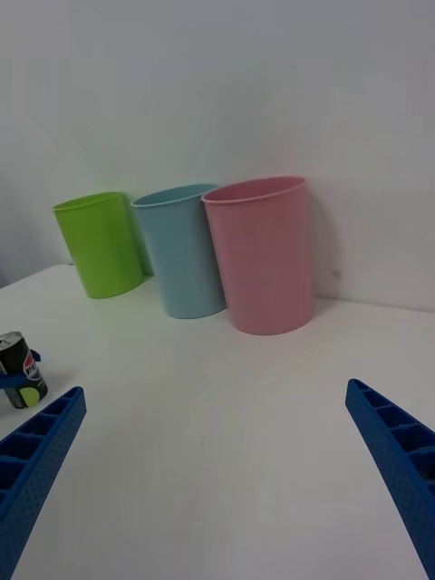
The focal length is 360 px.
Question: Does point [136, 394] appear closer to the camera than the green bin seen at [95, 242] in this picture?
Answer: yes

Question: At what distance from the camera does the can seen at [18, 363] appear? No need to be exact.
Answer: Close to 49 cm.

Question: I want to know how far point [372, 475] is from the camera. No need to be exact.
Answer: Roughly 33 cm.

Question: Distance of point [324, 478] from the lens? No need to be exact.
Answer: That's 34 cm.

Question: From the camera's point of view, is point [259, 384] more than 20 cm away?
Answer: yes

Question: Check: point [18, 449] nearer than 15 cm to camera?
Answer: yes

